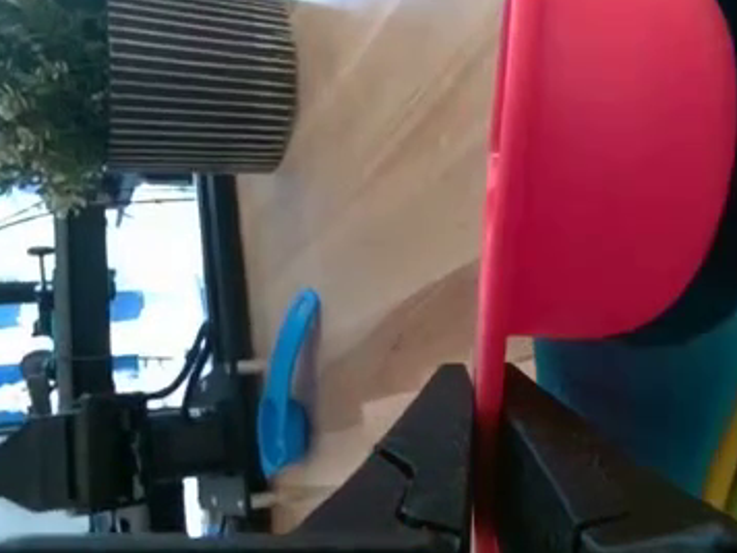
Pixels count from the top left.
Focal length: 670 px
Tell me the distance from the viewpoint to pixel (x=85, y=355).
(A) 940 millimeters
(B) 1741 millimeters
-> A
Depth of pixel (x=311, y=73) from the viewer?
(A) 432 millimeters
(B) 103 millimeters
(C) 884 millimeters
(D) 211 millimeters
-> A
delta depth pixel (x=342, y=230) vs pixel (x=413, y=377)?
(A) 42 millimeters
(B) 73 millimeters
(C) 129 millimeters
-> B
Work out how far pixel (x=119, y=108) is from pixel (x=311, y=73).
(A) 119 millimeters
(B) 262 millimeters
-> A
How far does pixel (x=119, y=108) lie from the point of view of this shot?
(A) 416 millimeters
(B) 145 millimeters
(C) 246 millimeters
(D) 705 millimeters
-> A
